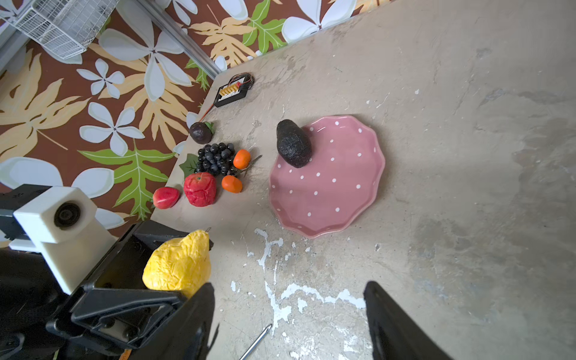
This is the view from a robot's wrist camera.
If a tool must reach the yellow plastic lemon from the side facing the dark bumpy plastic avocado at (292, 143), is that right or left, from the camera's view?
Right

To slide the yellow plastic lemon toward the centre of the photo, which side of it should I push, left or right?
Left

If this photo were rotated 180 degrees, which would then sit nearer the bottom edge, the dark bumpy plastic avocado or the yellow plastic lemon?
The dark bumpy plastic avocado

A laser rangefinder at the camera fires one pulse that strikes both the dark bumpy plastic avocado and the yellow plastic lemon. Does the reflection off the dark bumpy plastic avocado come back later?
Yes

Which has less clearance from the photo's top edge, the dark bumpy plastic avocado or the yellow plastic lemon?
The dark bumpy plastic avocado

